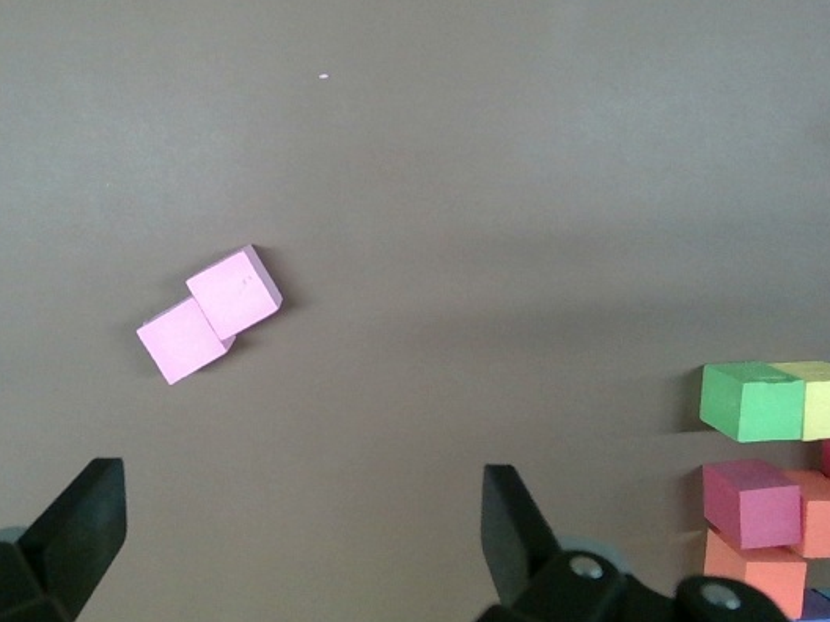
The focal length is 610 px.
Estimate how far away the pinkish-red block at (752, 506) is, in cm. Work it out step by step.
True size ≈ 8.4 cm
Edges: (750, 461), (755, 548)
Apparent size = √((755 − 750)² + (548 − 461)²) = 87 px
Depth = focal length × true size / apparent size = 610 × 8.4 / 87 = 58.9 cm
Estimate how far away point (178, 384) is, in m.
0.617
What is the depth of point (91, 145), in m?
0.588
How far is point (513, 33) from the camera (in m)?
0.583
